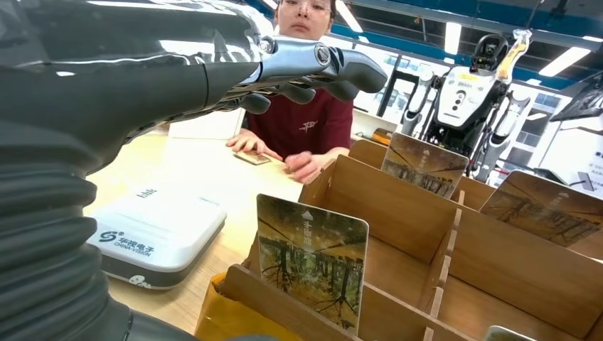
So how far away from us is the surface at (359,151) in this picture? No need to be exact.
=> 26 centimetres from the camera.
